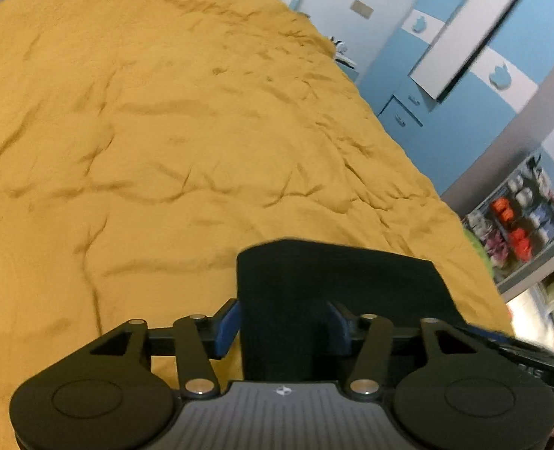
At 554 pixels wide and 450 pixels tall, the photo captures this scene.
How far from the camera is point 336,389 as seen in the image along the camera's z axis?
0.058 meters

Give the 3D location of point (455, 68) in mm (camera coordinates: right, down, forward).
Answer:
(979, -883, 1143)

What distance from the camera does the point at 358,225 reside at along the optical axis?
12.34 inches

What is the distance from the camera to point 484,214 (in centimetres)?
128.7

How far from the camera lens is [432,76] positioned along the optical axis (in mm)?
1293

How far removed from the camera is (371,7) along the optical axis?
4.609 ft

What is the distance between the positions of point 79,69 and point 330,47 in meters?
1.116

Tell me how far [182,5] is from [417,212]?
1.054m

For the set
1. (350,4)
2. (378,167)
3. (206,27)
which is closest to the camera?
(378,167)

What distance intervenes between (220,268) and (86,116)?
0.818 feet

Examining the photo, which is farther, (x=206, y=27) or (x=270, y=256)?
(x=206, y=27)

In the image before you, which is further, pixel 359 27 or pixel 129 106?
pixel 359 27

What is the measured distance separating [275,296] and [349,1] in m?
1.991

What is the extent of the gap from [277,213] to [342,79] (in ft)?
2.551

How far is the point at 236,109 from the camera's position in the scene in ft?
1.231

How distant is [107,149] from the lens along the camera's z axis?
9.52 inches

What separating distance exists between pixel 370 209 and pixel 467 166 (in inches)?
46.94

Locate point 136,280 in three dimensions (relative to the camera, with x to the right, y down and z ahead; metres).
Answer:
(-0.096, 0.037, 0.172)

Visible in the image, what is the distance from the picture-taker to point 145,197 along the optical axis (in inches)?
8.87

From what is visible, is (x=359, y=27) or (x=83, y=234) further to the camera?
(x=359, y=27)

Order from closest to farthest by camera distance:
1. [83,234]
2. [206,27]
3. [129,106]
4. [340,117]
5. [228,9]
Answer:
1. [83,234]
2. [129,106]
3. [340,117]
4. [206,27]
5. [228,9]

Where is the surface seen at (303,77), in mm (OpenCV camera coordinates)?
(64, -375, 639)

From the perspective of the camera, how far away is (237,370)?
0.506 feet
